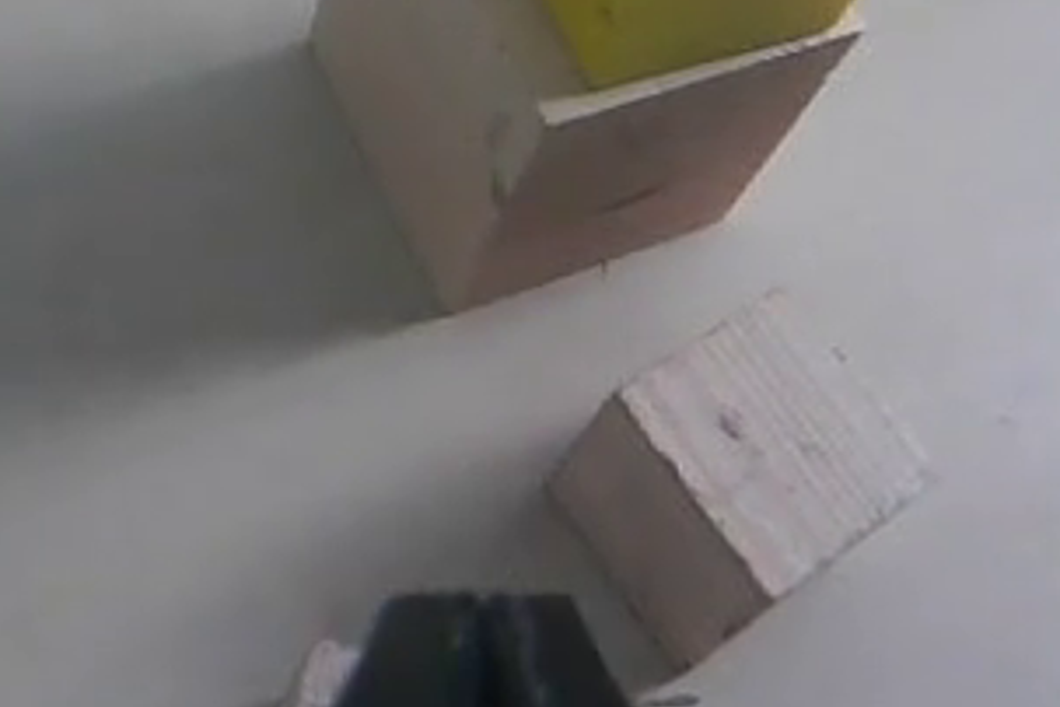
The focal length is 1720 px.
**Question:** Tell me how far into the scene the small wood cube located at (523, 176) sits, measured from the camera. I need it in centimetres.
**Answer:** 34.2 cm

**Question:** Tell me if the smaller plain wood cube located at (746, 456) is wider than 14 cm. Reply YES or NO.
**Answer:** NO

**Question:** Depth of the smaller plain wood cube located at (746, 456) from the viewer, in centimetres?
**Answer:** 33.7 cm

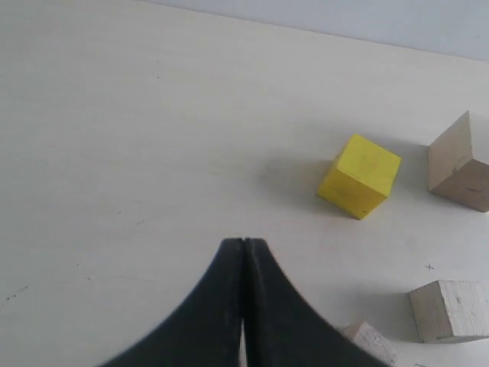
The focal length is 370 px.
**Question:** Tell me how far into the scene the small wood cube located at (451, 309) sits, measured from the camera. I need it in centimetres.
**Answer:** 35.1 cm

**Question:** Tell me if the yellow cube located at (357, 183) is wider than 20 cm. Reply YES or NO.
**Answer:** NO

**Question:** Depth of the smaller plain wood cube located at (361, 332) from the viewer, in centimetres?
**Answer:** 33.2 cm

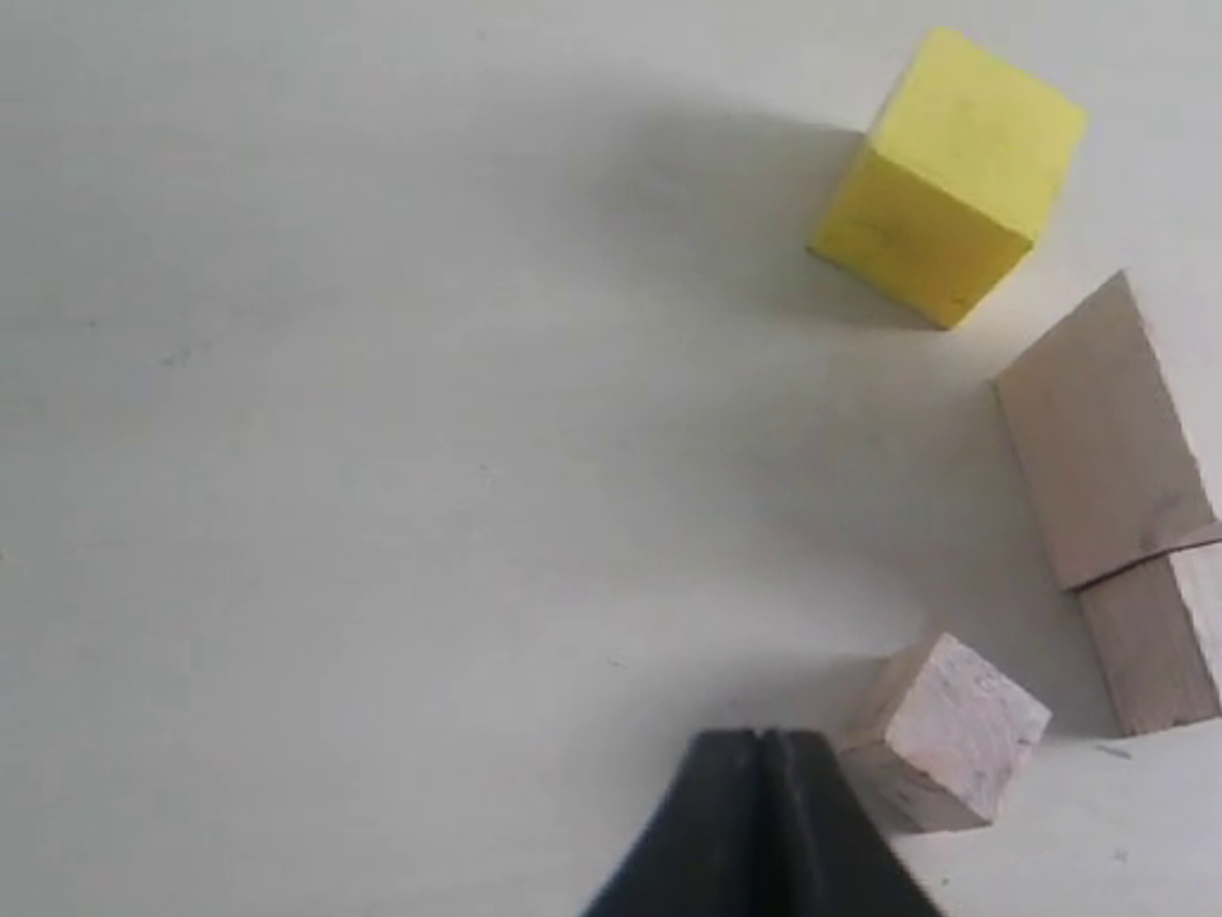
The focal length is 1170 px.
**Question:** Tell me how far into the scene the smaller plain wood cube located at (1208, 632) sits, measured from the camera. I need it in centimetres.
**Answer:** 35.1 cm

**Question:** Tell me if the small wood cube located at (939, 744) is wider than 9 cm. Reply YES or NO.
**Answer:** NO

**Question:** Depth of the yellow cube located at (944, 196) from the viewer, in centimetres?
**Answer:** 36.2 cm

